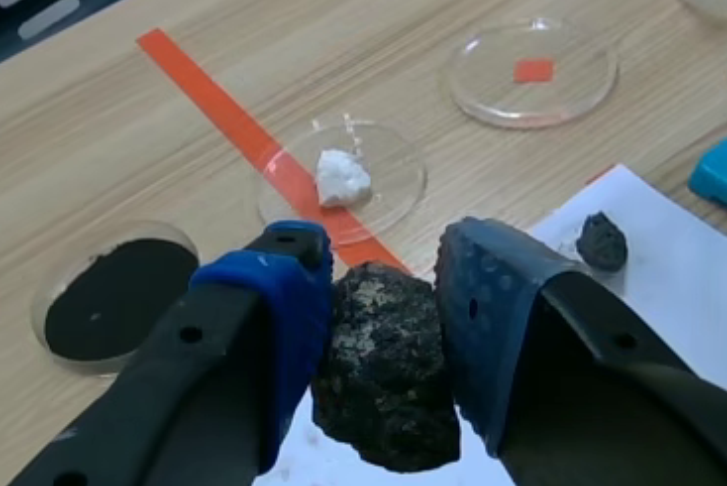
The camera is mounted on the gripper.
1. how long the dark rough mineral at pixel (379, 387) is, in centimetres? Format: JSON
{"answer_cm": 3.8}
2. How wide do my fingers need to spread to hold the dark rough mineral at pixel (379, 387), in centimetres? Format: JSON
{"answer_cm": 2.2}
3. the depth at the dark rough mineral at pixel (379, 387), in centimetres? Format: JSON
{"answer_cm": 13.6}
